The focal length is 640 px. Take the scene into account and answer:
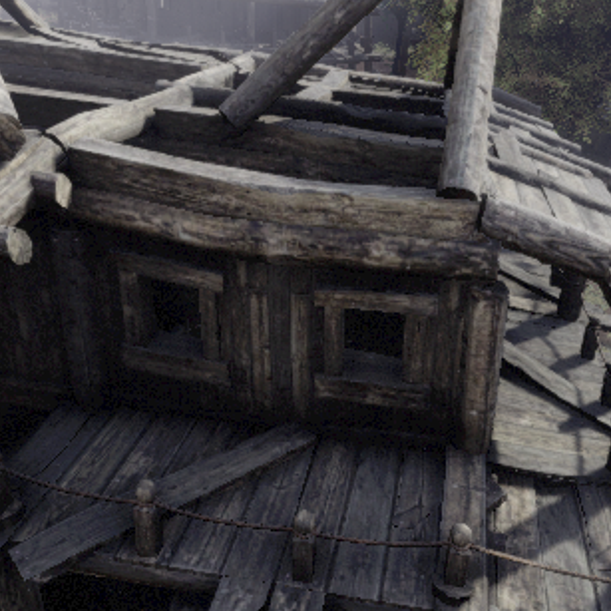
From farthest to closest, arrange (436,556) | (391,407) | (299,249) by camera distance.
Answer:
(391,407) > (299,249) > (436,556)

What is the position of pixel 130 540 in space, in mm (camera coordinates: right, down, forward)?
(-1729, 2374, 6311)

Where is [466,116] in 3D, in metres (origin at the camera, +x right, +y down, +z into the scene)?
(1.72, -1.93, 6.86)

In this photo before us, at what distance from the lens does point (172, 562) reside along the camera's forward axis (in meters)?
6.08

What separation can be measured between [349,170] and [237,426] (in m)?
3.83

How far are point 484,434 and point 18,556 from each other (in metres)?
5.12

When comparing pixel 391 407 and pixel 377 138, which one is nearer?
pixel 391 407

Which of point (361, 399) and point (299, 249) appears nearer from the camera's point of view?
point (299, 249)

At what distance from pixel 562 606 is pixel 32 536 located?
17.4 feet

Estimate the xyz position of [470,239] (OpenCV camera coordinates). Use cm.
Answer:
(174, -65, 661)

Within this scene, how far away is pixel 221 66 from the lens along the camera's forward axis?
1309 centimetres

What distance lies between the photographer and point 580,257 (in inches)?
254

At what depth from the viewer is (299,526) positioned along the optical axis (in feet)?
18.6

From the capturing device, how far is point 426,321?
708 cm

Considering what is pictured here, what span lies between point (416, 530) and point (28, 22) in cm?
1369

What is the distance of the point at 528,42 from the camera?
69.0 feet

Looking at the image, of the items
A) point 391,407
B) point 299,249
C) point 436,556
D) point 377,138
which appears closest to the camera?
point 436,556

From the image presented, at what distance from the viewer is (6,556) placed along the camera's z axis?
249 inches

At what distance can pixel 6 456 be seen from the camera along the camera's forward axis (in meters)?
7.77

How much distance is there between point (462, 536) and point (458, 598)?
66cm

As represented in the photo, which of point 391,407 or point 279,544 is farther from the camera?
point 391,407

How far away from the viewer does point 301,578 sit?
19.3 feet

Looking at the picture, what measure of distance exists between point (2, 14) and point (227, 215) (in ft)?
110
